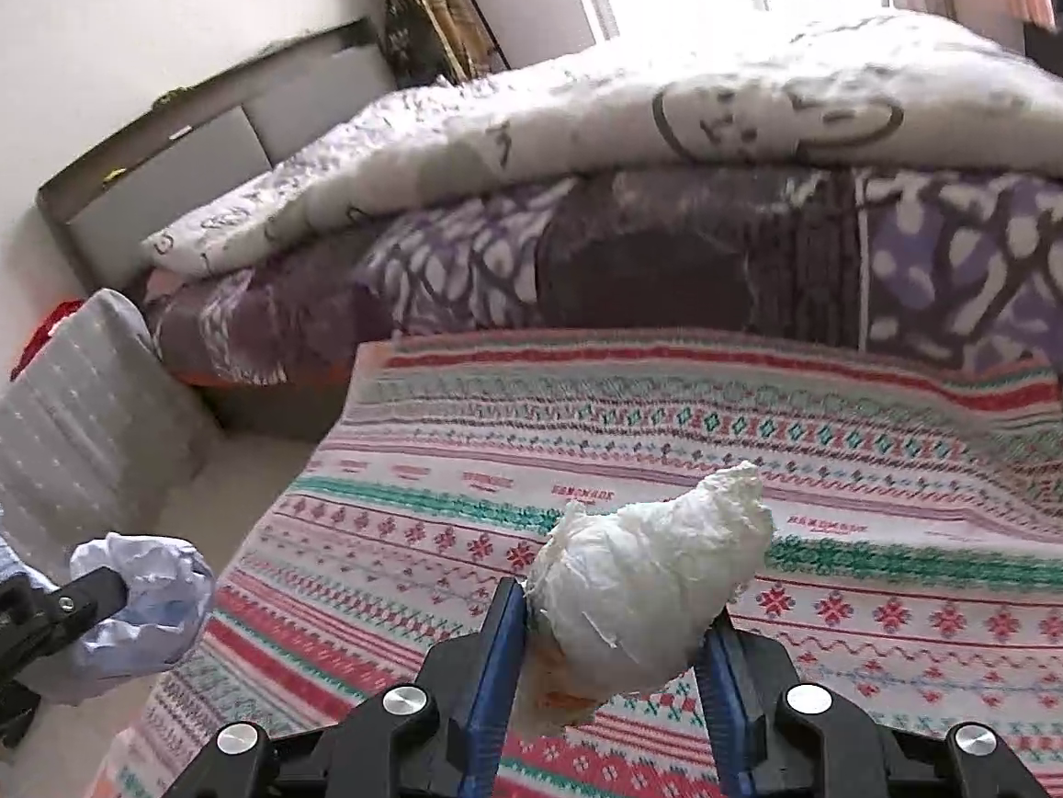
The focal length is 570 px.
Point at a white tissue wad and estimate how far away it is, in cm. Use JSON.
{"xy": [627, 591], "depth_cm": 10.2}
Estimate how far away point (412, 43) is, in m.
1.796
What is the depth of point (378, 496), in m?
0.394
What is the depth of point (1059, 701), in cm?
17.6
